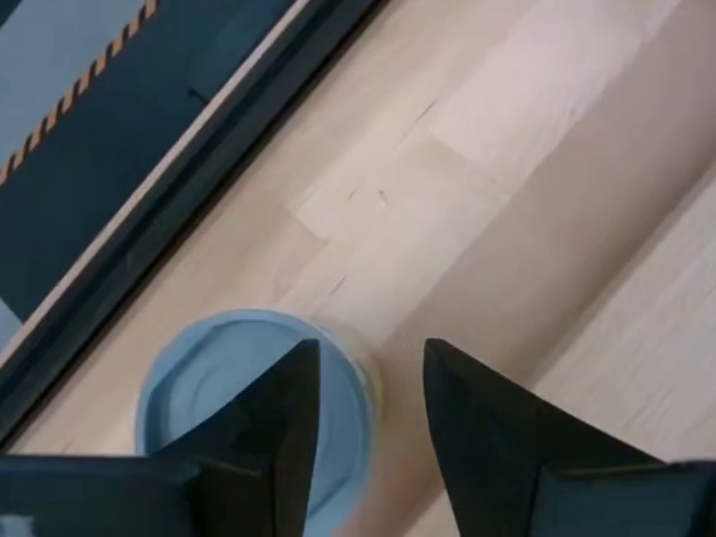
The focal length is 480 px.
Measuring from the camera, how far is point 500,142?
0.21 m

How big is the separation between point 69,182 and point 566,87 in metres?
0.23

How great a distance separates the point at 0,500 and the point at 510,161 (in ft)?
0.68

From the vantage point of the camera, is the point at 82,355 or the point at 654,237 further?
the point at 82,355

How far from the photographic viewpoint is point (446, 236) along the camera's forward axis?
20.9 cm

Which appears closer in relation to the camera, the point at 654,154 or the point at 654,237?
the point at 654,237

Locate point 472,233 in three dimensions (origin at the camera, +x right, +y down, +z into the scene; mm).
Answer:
(48, -15, 208)

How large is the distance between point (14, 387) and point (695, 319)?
0.27m

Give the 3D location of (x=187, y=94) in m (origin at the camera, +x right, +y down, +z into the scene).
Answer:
(-0.079, -0.081, 0.219)

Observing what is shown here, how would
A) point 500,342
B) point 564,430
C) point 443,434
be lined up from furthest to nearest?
1. point 500,342
2. point 443,434
3. point 564,430

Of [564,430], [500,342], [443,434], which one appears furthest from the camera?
[500,342]

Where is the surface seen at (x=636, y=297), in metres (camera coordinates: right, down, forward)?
(0.088, 0.009, 0.158)

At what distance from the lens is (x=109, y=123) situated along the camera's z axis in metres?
0.23

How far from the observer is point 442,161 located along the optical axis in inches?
8.41

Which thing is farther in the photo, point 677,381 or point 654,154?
point 654,154

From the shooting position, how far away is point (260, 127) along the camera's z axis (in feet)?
0.70

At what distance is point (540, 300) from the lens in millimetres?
201

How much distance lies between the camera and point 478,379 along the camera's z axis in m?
0.09

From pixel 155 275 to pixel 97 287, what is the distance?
0.084 feet

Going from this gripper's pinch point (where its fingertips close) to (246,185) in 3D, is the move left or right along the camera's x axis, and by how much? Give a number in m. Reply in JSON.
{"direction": "left", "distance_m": 0.055}

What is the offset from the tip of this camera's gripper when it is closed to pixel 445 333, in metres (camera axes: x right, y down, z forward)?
(0.033, 0.007, 0.093)

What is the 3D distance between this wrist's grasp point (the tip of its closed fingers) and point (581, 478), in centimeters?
6.1

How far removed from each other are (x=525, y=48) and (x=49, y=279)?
24.4 cm

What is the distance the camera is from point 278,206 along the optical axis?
220 millimetres

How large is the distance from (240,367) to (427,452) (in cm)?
10.2

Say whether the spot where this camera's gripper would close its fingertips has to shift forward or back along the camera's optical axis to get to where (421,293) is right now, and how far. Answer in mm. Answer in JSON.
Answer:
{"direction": "forward", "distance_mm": 97}

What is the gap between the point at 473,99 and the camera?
0.22 metres
